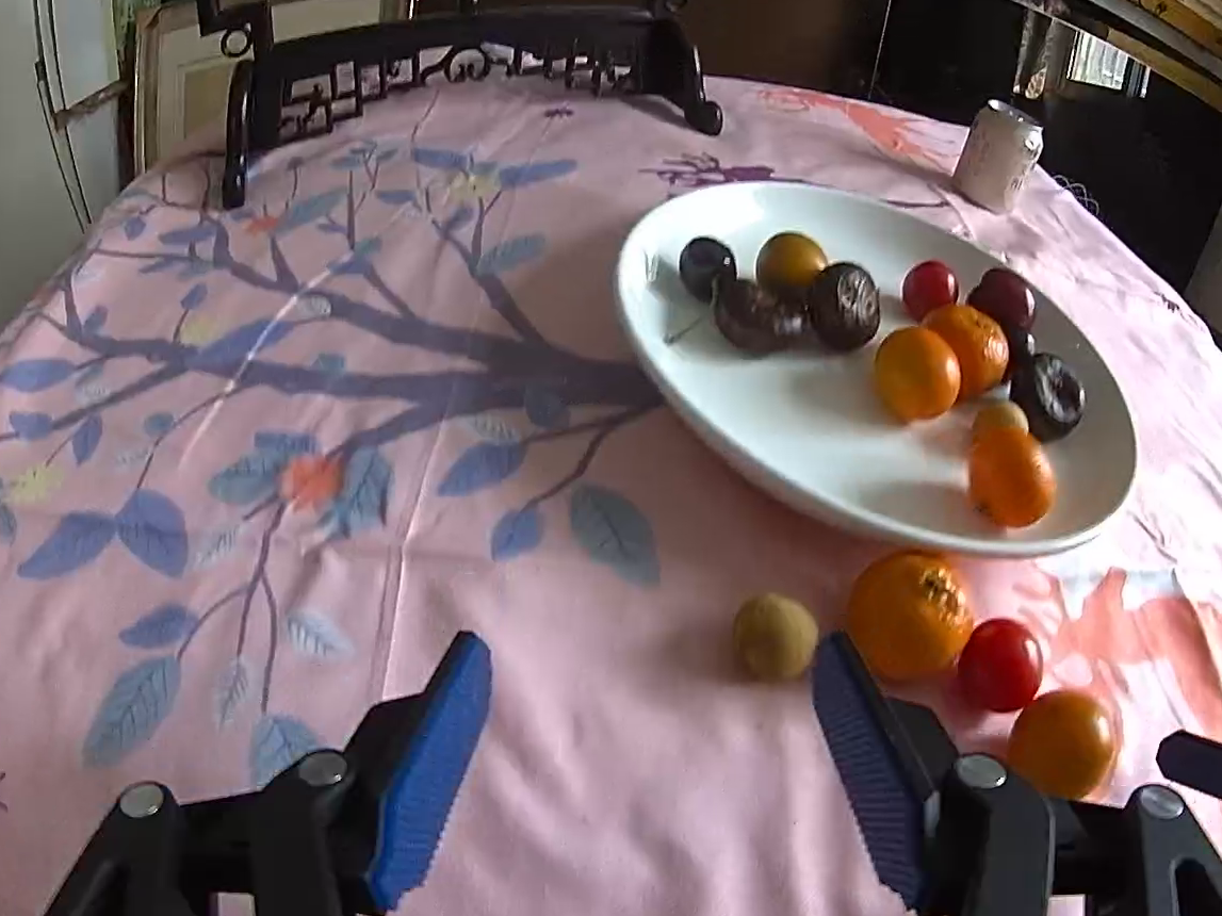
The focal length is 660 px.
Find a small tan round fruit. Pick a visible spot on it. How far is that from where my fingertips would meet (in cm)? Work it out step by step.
Where the fingertips would meet: pixel (648, 644), depth ~ 13.1 cm
Small tan round fruit: pixel (776, 636), depth ~ 18.0 cm
Forward = object depth - fingertip depth = 18.0 - 13.1 = 4.9 cm
Right of the fingertips ~ 3.6 cm
Down from the fingertips ~ 1.1 cm
Distance = sqrt(forward**2 + right**2 + down**2) = sqrt(4.9**2 + 3.6**2 + 1.1**2) = 6.2 cm
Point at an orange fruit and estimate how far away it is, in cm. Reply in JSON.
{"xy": [906, 617], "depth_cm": 17.6}
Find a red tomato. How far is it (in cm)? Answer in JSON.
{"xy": [1000, 665], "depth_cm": 17.5}
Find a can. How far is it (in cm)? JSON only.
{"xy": [1007, 141], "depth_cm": 43.4}
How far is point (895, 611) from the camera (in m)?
0.18
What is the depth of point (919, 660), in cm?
17.5
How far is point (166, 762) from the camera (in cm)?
14.0
